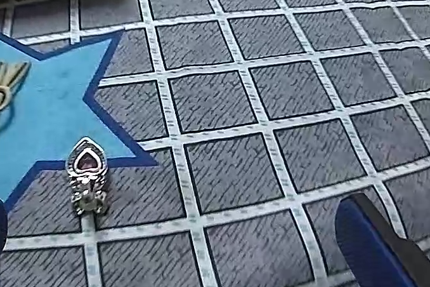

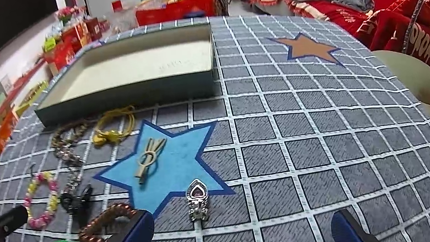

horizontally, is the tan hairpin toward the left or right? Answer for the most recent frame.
Left.
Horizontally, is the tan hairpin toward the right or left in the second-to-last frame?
Left.
